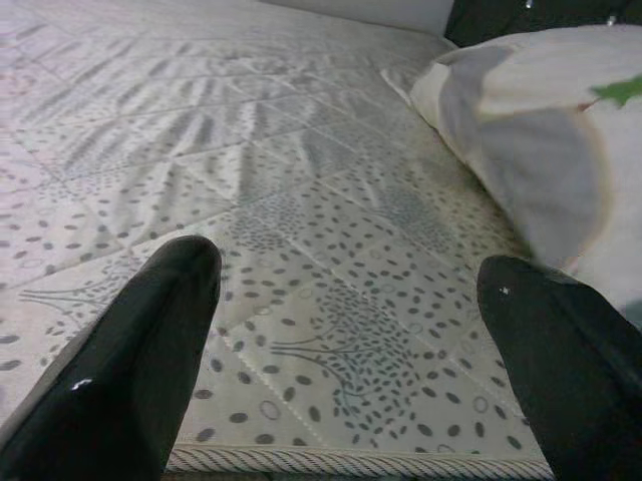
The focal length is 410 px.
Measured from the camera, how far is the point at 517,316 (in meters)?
0.084

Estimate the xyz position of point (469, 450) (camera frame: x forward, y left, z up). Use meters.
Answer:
(0.217, -0.077, -0.111)

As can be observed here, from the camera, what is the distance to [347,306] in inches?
11.07

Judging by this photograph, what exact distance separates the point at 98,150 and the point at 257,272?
21.1 cm

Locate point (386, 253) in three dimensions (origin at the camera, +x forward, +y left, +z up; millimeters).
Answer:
(342, -51, -10)

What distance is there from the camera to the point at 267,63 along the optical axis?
2.340 ft

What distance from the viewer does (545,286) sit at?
0.257 ft

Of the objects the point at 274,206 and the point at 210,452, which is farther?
the point at 274,206

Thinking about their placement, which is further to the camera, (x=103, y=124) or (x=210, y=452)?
(x=103, y=124)

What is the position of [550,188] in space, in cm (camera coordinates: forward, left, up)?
(34.1, -18.8, 4.4)

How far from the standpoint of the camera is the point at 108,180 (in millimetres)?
341

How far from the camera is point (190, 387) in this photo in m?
0.084

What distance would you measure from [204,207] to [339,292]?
13.5 centimetres

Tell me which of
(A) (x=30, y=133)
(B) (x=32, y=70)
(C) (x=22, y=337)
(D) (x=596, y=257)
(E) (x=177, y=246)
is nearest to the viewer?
(E) (x=177, y=246)

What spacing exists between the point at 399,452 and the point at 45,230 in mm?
267

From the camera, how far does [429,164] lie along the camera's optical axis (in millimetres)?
517

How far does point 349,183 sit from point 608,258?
233 mm

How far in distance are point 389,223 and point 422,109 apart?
352 millimetres

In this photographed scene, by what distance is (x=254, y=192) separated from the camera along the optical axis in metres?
0.371

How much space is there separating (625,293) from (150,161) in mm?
385

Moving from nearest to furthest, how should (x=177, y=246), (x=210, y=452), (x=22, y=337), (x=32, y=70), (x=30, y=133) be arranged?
1. (x=177, y=246)
2. (x=210, y=452)
3. (x=22, y=337)
4. (x=30, y=133)
5. (x=32, y=70)

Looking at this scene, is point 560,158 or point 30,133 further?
point 30,133

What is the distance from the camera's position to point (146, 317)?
66 millimetres
